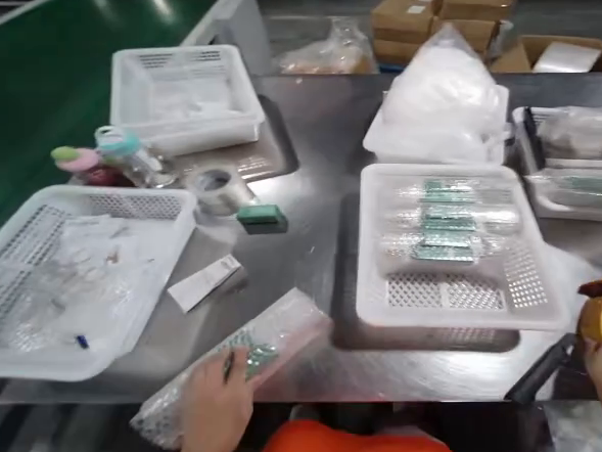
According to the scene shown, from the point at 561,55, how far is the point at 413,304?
1.84 metres

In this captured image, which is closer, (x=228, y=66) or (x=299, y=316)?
(x=299, y=316)

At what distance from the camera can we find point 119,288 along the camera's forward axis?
0.69 metres

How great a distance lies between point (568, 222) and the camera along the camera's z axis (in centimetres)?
65.1

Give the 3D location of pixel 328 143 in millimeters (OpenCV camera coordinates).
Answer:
(79, -311, 904)

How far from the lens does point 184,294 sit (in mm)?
689

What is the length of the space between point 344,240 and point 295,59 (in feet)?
4.73

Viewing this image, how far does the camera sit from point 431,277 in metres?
0.60

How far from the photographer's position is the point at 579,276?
56.1 cm

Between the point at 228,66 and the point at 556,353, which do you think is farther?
the point at 228,66

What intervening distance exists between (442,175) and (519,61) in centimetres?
154.6

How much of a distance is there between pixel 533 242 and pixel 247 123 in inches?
28.99

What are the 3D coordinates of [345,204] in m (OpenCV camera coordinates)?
(0.105, -0.066, 0.737)

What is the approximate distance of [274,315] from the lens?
0.52 m

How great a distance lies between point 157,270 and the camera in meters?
0.66

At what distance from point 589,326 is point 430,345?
0.28 metres

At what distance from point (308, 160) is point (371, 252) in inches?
17.15

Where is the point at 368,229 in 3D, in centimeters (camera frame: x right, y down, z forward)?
(12.1, 0.9, 56.5)

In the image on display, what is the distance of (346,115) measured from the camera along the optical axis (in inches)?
41.13

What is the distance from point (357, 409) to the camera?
1197 millimetres
